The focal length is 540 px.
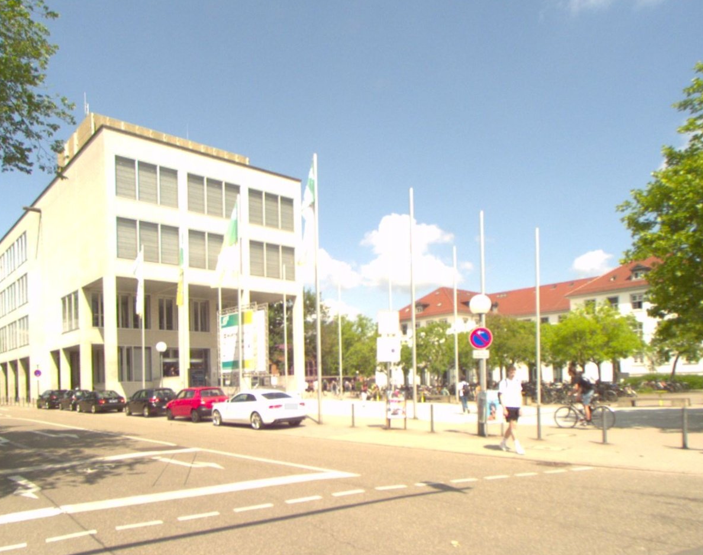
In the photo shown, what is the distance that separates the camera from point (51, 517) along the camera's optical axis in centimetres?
637

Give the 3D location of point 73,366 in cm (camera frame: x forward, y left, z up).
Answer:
(5016, 2751, -858)

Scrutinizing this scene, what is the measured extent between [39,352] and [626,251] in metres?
49.3

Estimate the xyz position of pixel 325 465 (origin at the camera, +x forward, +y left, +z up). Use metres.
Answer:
(10.61, 0.56, -3.87)

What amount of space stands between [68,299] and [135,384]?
28.9 ft

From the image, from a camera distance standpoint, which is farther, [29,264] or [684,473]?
[29,264]

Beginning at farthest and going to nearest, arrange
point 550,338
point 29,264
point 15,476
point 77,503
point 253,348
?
point 29,264
point 550,338
point 253,348
point 15,476
point 77,503

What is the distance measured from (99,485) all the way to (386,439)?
7875mm

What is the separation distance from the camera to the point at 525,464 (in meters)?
10.2

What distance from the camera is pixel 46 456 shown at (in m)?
12.0

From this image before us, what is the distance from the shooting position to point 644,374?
2051 inches

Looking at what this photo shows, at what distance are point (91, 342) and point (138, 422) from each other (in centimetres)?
1820

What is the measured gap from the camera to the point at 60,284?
144 ft

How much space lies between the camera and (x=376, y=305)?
17284 millimetres

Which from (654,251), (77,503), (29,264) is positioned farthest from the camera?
(29,264)

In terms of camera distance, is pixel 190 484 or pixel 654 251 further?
pixel 654 251

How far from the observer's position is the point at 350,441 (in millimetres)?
14409

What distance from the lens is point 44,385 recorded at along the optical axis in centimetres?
4636

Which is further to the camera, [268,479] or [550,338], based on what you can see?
[550,338]

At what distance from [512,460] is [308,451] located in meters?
4.49

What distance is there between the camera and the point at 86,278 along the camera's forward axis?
38.8 metres

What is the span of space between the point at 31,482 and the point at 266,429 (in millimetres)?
10159

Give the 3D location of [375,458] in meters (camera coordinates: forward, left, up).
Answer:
(11.02, -0.48, -3.84)
